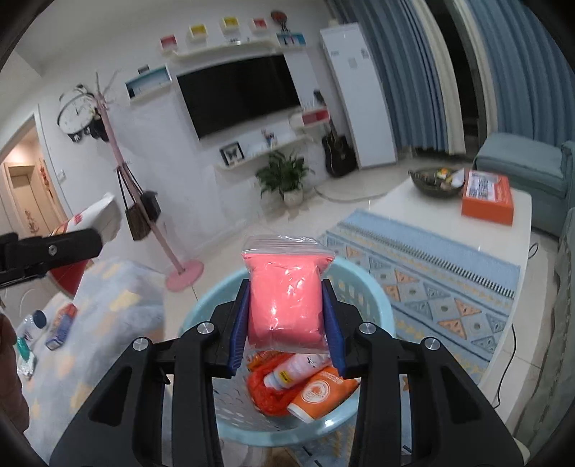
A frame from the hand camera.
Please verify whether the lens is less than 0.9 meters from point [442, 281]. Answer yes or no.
yes
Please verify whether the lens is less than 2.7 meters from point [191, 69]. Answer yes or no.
yes
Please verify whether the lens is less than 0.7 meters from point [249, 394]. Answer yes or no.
yes
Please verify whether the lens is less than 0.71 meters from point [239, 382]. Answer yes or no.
yes
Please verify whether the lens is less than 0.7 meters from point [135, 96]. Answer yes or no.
no
